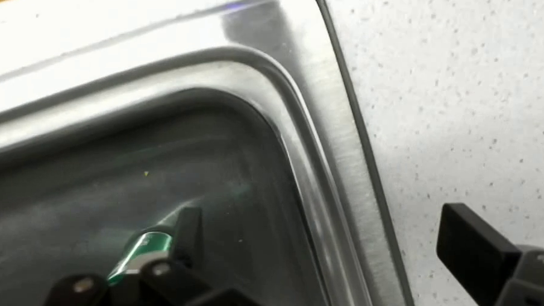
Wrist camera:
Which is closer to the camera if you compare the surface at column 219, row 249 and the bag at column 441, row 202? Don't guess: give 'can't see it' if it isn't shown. can't see it
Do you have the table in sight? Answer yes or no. yes
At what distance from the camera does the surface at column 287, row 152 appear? 0.274 m
